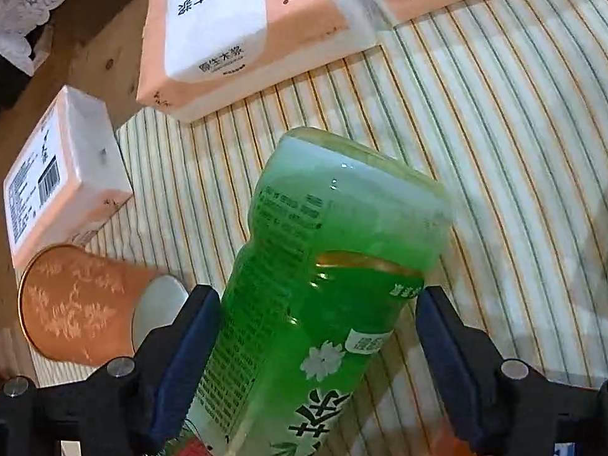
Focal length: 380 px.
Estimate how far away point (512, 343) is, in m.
0.131
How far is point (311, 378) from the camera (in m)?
0.101
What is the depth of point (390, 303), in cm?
10.5
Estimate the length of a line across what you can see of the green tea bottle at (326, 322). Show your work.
Real span ≈ 4.9 cm
Edges: (232, 273), (378, 350)
Span in pixels = √((378 - 232)² + (350 - 273)²) = 165 px
